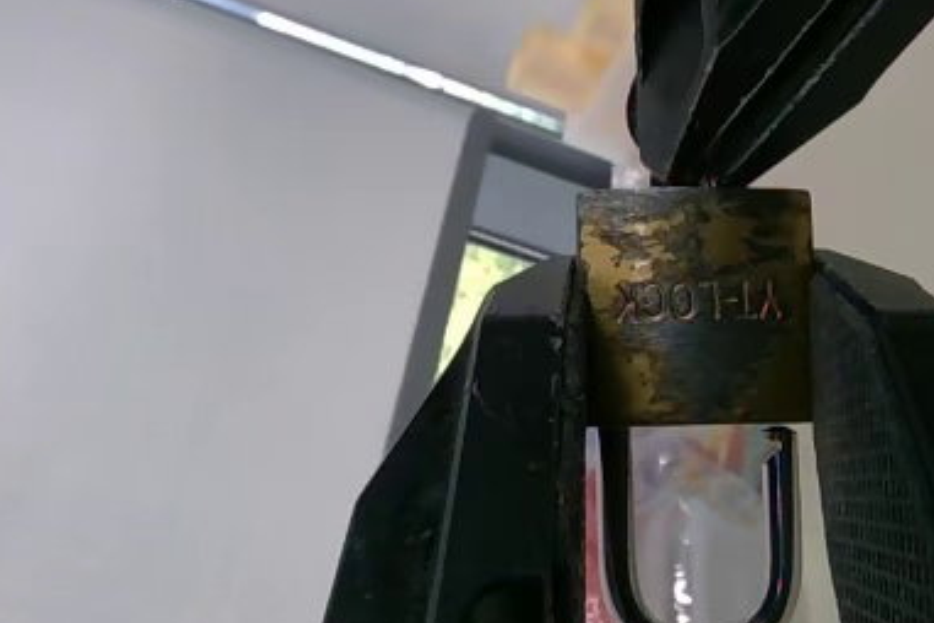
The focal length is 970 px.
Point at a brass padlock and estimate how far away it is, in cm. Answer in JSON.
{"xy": [694, 273], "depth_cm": 9.6}
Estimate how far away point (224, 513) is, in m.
0.803
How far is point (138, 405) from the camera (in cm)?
81.9
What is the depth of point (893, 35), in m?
0.087
